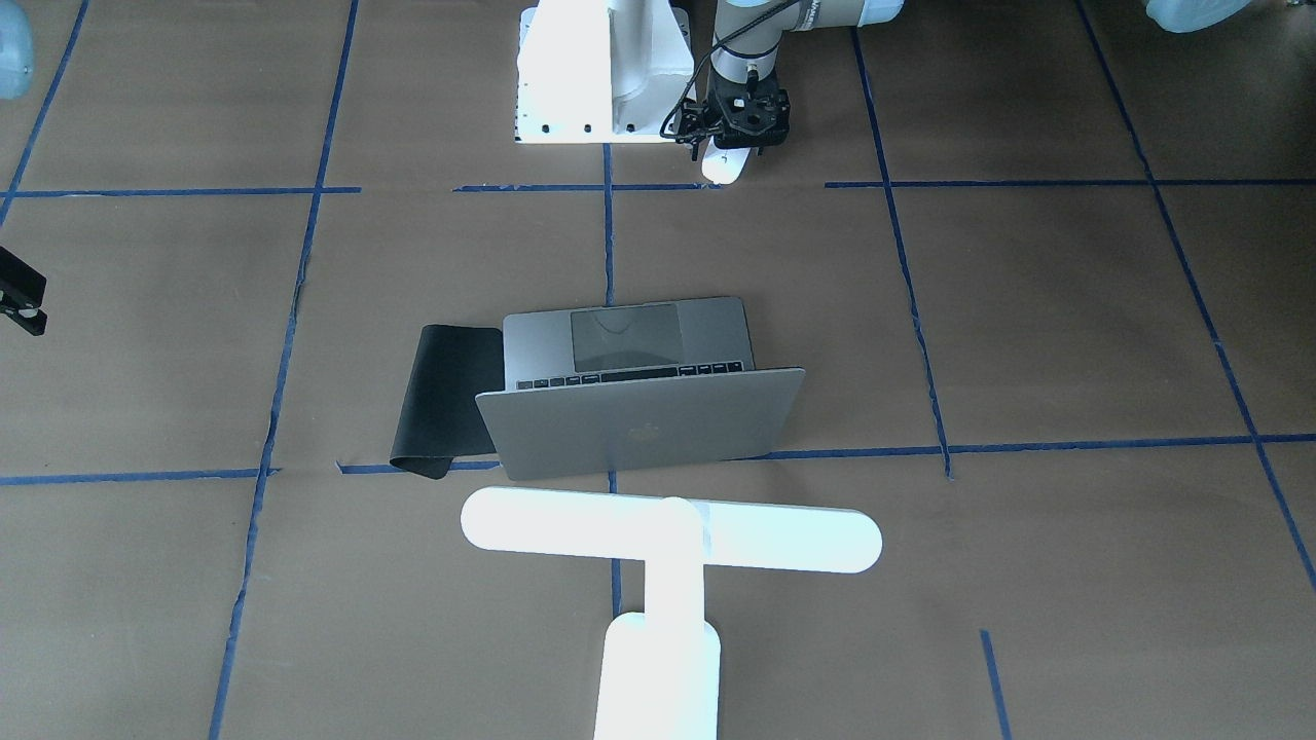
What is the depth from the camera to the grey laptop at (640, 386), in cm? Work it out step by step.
Physical size ≈ 21.6 cm
Opposite edges: (633, 303), (648, 468)
Apparent size = √((648 - 633)² + (468 - 303)²) = 166 px
Focal length ≈ 710 px
Distance = focal length · physical size / apparent size = 710 · 21.6 / 166 = 92.4 cm
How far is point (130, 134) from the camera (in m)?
0.999
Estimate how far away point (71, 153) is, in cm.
97.7
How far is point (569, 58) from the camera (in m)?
1.009
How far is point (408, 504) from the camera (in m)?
0.808
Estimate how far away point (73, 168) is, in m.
0.967
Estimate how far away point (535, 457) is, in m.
0.749
